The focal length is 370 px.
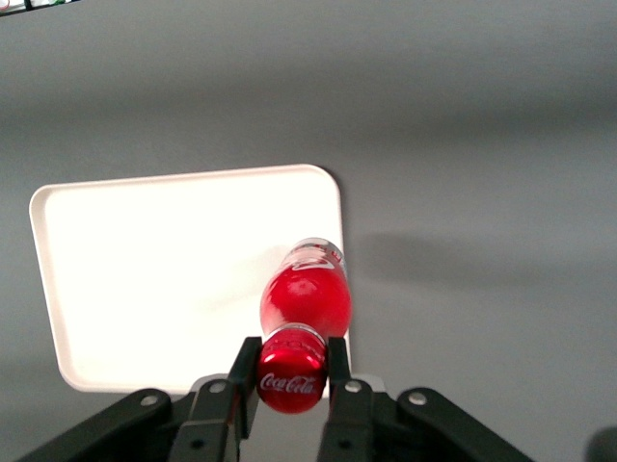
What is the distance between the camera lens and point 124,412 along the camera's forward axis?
97mm

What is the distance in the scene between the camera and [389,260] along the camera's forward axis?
401 mm

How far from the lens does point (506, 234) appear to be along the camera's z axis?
0.38 meters

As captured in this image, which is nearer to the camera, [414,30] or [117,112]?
[414,30]

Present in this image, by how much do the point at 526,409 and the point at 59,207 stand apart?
58.8cm

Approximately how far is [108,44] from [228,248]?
25.8cm

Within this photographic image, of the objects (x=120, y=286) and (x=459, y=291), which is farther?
(x=120, y=286)

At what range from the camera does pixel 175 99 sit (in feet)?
1.32

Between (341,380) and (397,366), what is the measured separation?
338 millimetres

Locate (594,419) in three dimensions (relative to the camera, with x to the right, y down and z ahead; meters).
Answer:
(0.307, 0.205, 0.402)

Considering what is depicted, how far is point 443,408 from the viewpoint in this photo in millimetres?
97

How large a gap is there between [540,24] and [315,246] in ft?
1.01

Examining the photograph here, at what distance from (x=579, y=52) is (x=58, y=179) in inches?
22.38

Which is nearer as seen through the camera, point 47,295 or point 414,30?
point 414,30

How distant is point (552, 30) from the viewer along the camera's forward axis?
345 millimetres

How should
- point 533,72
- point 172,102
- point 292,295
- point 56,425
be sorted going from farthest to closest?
point 56,425 > point 172,102 > point 533,72 > point 292,295

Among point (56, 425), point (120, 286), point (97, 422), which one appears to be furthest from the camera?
point (56, 425)

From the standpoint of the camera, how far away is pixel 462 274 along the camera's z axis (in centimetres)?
39.4

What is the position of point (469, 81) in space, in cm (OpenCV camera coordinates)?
(15.3, -14.8, 36.2)

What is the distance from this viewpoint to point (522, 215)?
37.6cm

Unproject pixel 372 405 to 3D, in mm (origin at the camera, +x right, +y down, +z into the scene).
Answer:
(16, 47, 100)

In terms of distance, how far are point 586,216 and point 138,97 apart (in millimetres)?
486

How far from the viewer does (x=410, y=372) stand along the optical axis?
0.42 meters
